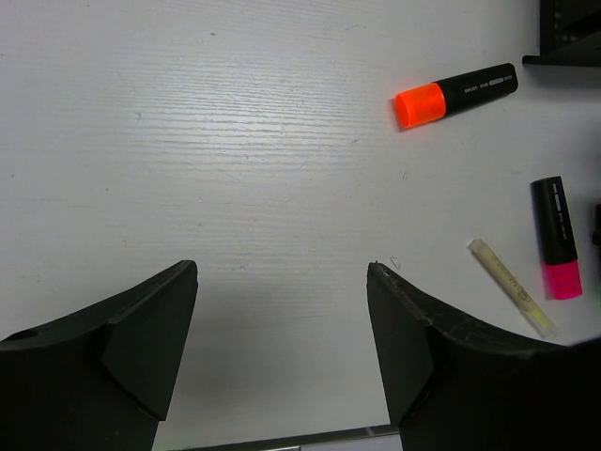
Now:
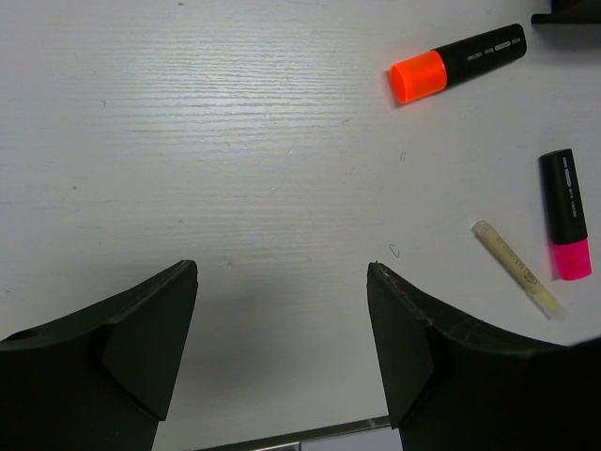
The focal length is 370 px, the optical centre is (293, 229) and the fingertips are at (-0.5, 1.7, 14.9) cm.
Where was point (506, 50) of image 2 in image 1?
[499, 85]
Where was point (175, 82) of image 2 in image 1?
[203, 100]
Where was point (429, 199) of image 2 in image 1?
[429, 217]
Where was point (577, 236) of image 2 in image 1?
[567, 257]
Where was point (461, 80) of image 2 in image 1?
[459, 110]
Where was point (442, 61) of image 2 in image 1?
[442, 92]
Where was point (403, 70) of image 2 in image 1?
[406, 99]
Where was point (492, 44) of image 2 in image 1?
[487, 80]
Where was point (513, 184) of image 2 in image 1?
[507, 206]
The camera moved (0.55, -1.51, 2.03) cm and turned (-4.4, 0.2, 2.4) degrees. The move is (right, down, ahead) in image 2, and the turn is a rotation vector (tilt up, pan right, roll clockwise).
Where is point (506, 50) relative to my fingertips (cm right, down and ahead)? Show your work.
Match in image 1: (499, 85)
Lens distortion: small
Without the rotation = (499, 85) rotated by (4.4, -0.2, -2.4) degrees = (497, 43)
Shift in x = 497 - 506 = -9 px, too small to triangulate
Depth by eye: about 25.6 cm
Right of the camera: about 15.0 cm
Down from the camera: about -12.6 cm
Offset = (right, down, depth) - fingertips = (15.0, -12.6, 25.6) - (-0.5, 1.7, 14.9) = (15.5, -14.3, 10.7) cm
Between the fingers? no
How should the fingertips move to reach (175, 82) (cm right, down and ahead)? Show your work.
Match in image 1: (203, 100)
Lens distortion: small
Without the rotation = (203, 100) rotated by (4.4, -0.2, -2.4) degrees = (193, 71)
Shift in x = 193 - 175 = 18 px
Pixels from centre = 193 - 293 = -100 px
Depth = (focal length * move right - pixels from centre * move ahead) / shift = (370 * 0.55 - (-100) * 2.03) / 18 = (203.5 - (-203)) / 18 = 406.5 / 18 = 22.6 cm
Right of the camera = (x - centre x) * depth / focal length = (175 - 293) * 22.6 / 370 = -7.2 cm
Down from the camera = (y - centre y) * depth / focal length = (82 - 229) * 22.6 / 370 = -9.0 cm
Offset = (right, down, depth) - fingertips = (-7.2, -9.0, 22.6) - (-0.5, 1.7, 14.9) = (-6.7, -10.7, 7.7) cm
Between the fingers? no
